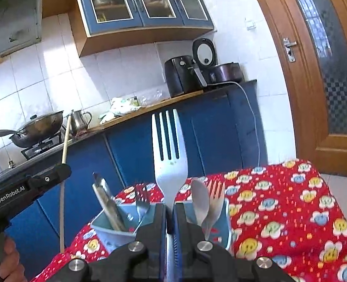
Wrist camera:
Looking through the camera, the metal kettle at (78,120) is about 1.085 m away.
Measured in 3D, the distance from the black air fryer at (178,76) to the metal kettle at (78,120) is 0.711 m.
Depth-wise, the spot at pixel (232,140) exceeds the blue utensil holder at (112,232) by 1.066 m.
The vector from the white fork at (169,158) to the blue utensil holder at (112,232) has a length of 0.149 m.
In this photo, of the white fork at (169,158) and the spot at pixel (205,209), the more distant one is the spot at pixel (205,209).
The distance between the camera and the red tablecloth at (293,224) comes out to 0.251 m.
